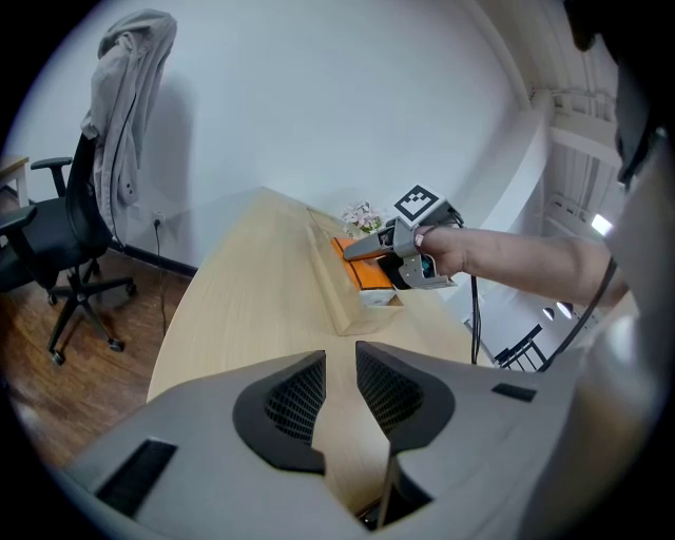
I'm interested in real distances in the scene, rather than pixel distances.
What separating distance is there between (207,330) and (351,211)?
54.8 cm

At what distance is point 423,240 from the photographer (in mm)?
202

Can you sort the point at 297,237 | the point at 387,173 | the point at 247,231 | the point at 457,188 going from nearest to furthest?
the point at 247,231
the point at 297,237
the point at 387,173
the point at 457,188

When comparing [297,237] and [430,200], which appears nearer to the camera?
[430,200]

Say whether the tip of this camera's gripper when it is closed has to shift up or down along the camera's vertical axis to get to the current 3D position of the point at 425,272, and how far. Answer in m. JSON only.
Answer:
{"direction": "up", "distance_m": 0.047}

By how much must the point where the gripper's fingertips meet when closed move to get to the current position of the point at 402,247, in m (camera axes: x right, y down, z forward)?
(0.079, -0.083, 0.104)

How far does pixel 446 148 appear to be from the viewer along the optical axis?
783 mm

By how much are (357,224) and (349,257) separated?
39.2cm

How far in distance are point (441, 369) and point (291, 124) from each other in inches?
35.67

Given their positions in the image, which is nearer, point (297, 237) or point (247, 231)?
point (247, 231)

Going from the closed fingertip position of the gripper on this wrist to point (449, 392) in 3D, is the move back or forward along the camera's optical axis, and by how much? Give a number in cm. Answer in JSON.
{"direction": "back", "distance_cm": 6.5}

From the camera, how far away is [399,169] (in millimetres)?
819

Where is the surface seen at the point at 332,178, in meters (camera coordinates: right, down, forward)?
(-0.039, -0.472, 0.771)

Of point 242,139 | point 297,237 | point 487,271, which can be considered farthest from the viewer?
point 242,139

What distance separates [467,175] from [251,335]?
157.5 centimetres

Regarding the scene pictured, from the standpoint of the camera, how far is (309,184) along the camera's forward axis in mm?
755

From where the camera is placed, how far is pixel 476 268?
0.18m

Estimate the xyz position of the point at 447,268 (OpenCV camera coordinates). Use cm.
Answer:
(15.2, 0.0, 20.0)

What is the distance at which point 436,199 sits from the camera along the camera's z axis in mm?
193

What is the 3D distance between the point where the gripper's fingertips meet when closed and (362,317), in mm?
122

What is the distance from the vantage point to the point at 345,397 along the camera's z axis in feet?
0.56

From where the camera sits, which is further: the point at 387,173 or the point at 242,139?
the point at 387,173

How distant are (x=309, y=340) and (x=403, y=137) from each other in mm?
1050

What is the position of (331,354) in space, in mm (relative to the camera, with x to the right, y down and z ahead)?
(-12, 126, 214)

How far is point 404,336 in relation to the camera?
342 millimetres

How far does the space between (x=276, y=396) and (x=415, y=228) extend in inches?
8.96

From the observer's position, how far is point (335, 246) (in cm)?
30.6
